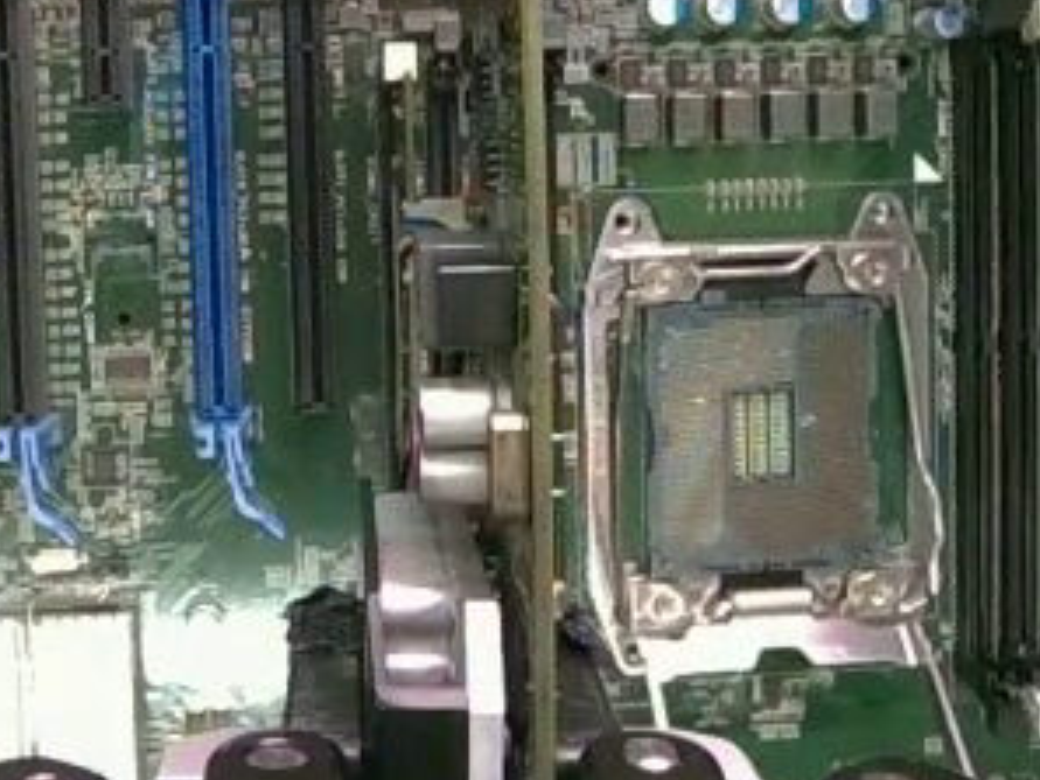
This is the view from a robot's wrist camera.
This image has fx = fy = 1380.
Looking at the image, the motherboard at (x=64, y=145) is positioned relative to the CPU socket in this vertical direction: up.
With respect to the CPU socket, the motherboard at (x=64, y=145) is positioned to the left in the frame.
